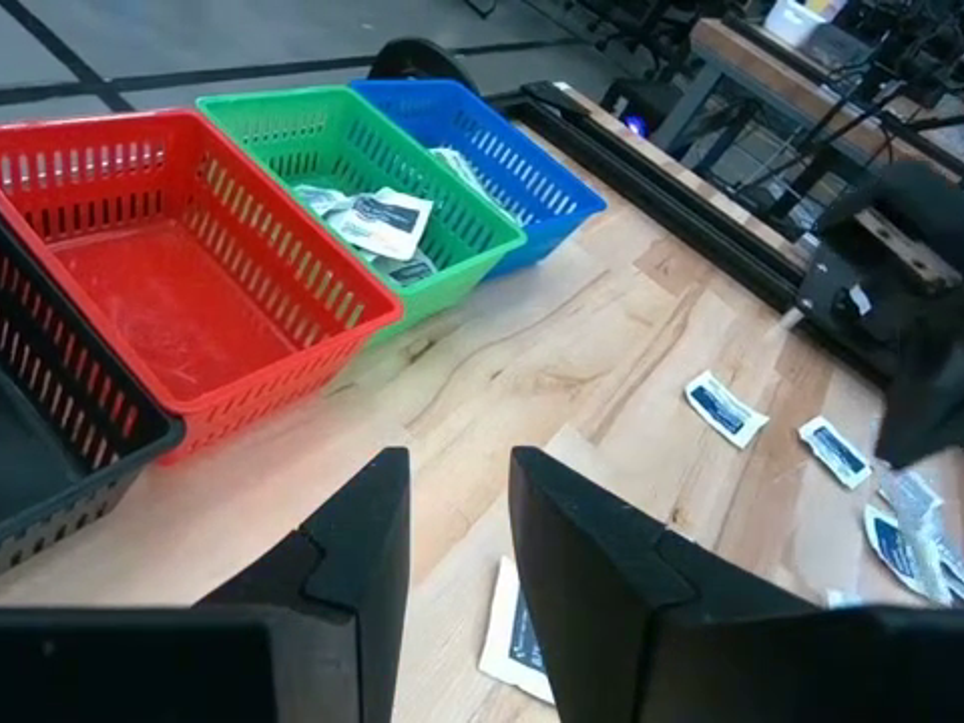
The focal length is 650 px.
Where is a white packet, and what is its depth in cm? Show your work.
Position in the image: (732, 418)
Opposite edges: (689, 382), (754, 433)
Apparent span = √((754 − 689)² + (433 − 382)²) = 83 px
Physical span ≈ 5.1 cm
Distance from the camera = focal length × physical span ÷ apparent span = 650 × 5.1 ÷ 83 = 39.9 cm
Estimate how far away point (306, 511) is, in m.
0.26
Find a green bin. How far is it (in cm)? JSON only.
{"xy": [322, 139], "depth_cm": 39.8}
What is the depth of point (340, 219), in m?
0.36
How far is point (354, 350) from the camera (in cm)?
27.0
